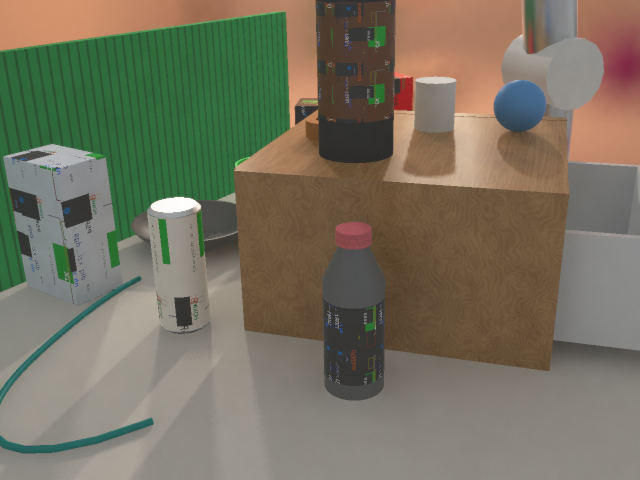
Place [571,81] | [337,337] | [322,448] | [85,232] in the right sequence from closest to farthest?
[322,448]
[337,337]
[85,232]
[571,81]

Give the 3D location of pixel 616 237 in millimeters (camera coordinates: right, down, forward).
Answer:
(261, -2, 649)

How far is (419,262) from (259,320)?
0.601 feet

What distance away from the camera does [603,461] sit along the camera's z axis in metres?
0.565

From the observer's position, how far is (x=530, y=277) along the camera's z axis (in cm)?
65.6

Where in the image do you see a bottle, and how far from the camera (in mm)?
(353, 316), 615 mm

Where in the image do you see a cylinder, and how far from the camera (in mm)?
(434, 104), 817 mm

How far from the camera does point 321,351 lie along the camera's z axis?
2.381ft

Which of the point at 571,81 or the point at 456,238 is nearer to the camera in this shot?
the point at 456,238

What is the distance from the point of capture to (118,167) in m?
1.243

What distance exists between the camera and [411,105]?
1.090 m

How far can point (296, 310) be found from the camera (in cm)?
74.1

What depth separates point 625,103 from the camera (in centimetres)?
383.5

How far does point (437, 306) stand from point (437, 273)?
0.034 meters

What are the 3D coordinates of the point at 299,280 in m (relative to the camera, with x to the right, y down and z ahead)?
(-0.020, 0.040, 0.727)

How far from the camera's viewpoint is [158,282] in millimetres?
747

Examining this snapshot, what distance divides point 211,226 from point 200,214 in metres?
0.306

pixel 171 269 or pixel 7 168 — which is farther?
pixel 7 168

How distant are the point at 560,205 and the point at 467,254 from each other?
0.302 ft
